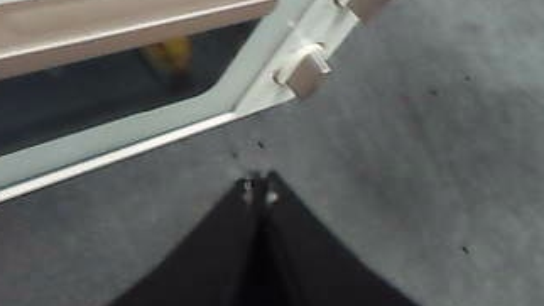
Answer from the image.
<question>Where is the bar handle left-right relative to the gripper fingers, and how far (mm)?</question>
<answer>56 to the left</answer>
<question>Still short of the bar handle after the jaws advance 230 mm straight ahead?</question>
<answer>Nope</answer>
